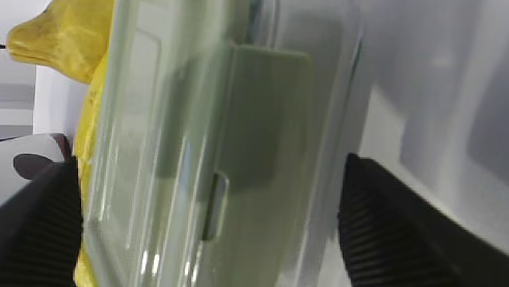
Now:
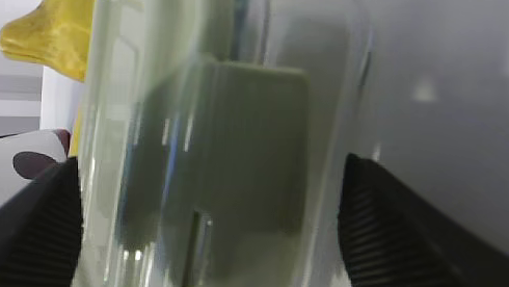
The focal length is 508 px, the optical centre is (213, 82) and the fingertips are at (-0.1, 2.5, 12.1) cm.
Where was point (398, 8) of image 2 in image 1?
[384, 4]
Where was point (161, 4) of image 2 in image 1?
out of view
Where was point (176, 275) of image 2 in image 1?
[197, 228]
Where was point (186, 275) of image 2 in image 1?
[206, 228]
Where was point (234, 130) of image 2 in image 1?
[248, 103]
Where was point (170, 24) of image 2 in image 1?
[195, 15]
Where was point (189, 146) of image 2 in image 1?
[211, 116]
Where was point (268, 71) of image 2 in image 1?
[278, 53]
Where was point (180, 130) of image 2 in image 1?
[203, 103]
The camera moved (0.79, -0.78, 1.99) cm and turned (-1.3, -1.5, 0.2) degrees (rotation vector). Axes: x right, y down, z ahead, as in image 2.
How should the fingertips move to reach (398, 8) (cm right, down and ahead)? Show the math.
Same point in image 1: (384, 4)
Lens distortion: small
Corrected for the turn = (384, 4) rotated by (1.3, 1.5, -0.2) degrees = (399, -9)
Disparity in y = -9 - 8 = -17 px
Pixels from centre = -9 - 82 = -91 px
Depth = (focal length × move down - pixels from centre × move ahead) / disparity = (508 × (-0.78) - (-91) × 1.99) / (-17) = (-396.24 - (-181.09)) / (-17) = -215.15 / (-17) = 12.7 cm
Right of the camera = (x - centre x) × depth / focal length = (398 - 213) × 12.7 / 508 = 4.6 cm
Down from the camera = (y - centre y) × depth / focal length = (8 - 82) × 12.7 / 508 = -1.8 cm
Offset = (right, down, depth) - fingertips = (4.6, -1.8, 12.7) - (-0.1, 2.5, 12.1) = (4.7, -4.3, 0.6) cm
Between the fingers? no
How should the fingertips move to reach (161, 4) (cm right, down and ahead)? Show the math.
Same point in image 1: out of view, so can't triangulate
Depth by eye ≈ 11.5 cm
Right of the camera = (x - centre x) × depth / focal length = (161 - 213) × 11.5 / 508 = -1.2 cm
Down from the camera = (y - centre y) × depth / focal length = (4 - 82) × 11.5 / 508 = -1.8 cm
Offset = (right, down, depth) - fingertips = (-1.2, -1.8, 11.5) - (-0.1, 2.5, 12.1) = (-1.1, -4.3, -0.6) cm
Between the fingers? no
